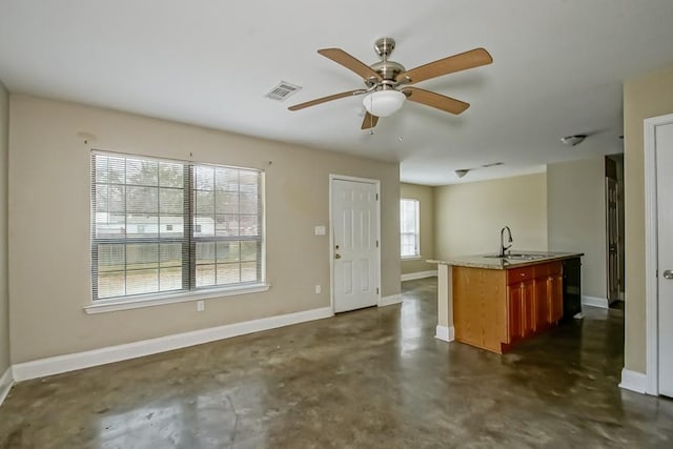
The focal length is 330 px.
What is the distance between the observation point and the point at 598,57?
2336mm

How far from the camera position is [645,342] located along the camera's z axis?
8.39 feet

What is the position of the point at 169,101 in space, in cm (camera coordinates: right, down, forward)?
(-155, -114, 311)

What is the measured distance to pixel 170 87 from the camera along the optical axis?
2812mm

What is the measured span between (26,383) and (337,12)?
3755 millimetres

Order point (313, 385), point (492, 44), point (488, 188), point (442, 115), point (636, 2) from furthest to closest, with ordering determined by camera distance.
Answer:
point (488, 188) → point (442, 115) → point (313, 385) → point (492, 44) → point (636, 2)

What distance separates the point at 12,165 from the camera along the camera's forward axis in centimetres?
288

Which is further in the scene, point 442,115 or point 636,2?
point 442,115

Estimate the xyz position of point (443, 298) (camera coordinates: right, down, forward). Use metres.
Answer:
(1.24, 0.86, 3.88)

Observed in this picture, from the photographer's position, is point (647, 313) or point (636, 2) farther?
point (647, 313)

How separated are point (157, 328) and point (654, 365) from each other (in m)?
4.42

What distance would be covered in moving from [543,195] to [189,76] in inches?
276

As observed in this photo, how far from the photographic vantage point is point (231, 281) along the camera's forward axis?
4148mm

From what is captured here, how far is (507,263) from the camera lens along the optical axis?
11.4ft

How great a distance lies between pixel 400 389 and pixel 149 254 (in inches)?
112

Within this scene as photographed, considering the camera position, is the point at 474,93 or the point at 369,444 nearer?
the point at 369,444

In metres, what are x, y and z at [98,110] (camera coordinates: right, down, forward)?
(-2.32, -1.11, 3.25)

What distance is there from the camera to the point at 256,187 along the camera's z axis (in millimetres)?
4344

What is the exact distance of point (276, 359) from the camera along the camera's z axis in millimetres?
3346

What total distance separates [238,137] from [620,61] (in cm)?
369

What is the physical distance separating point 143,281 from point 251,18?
2871mm

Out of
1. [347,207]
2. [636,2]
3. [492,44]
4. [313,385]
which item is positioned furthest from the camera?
[347,207]

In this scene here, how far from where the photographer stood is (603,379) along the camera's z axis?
281cm
